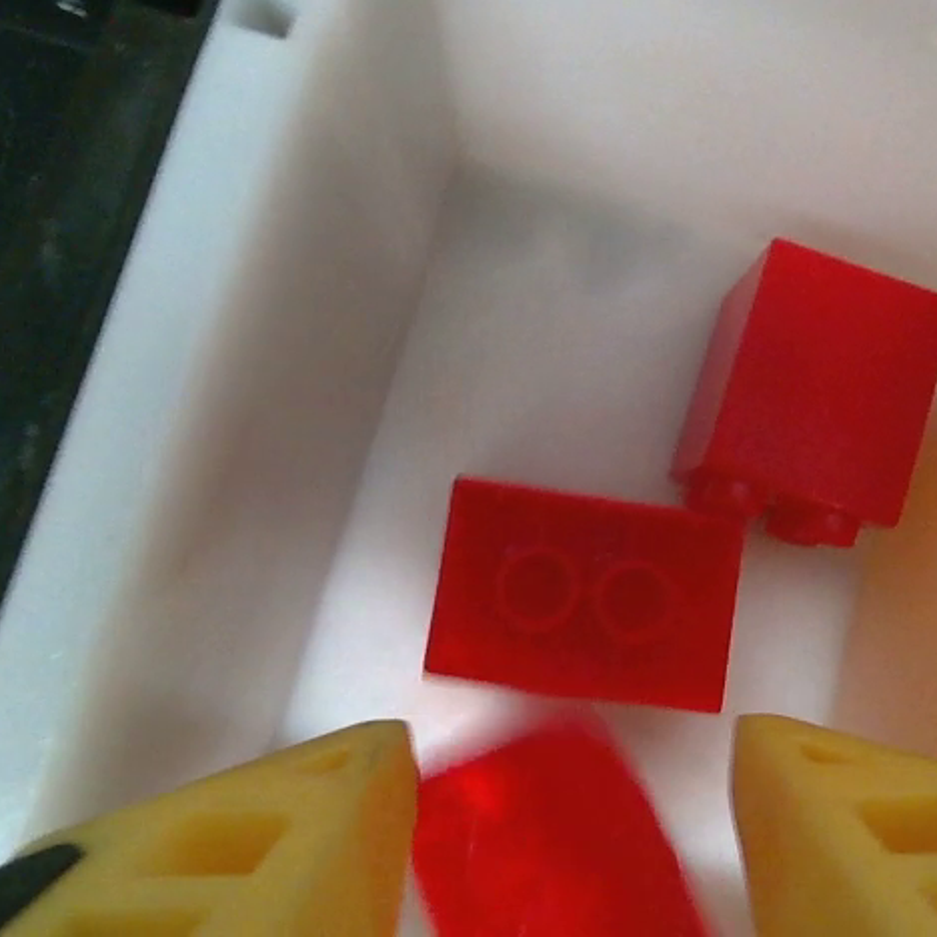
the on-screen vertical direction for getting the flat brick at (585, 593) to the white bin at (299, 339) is up
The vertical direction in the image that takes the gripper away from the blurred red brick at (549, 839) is up.
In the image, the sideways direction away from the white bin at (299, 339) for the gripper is right.
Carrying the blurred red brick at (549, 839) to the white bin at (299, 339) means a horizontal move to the left in the frame.
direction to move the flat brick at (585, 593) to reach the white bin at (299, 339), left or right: left
